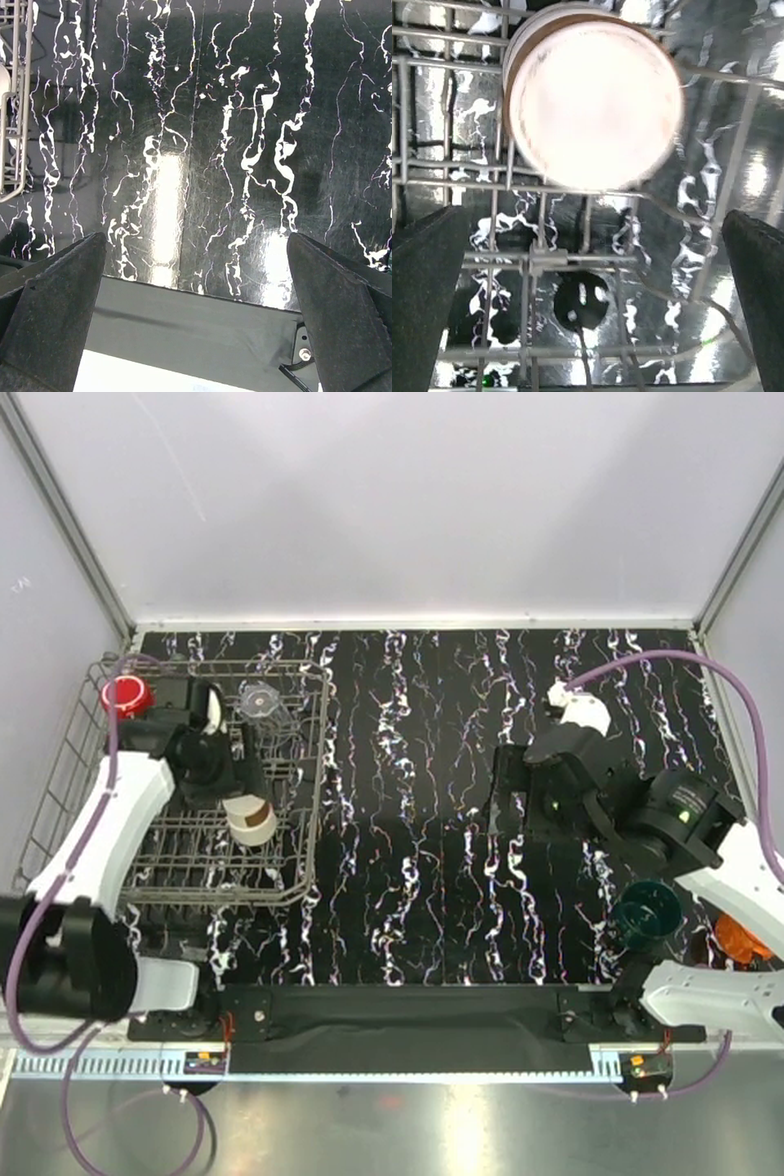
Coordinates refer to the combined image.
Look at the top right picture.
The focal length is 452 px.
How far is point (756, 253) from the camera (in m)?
0.123
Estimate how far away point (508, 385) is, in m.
0.353
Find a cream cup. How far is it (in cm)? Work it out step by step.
Location: (593, 98)
Edges: (548, 181), (627, 22)
Size in pixels = √((627 − 548)² + (181 − 22)²) = 178 px
Real size ≈ 6.5 cm
Depth = focal length × real size ÷ size in pixels = 452 × 6.5 ÷ 178 = 16.5 cm
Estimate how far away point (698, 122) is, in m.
0.279
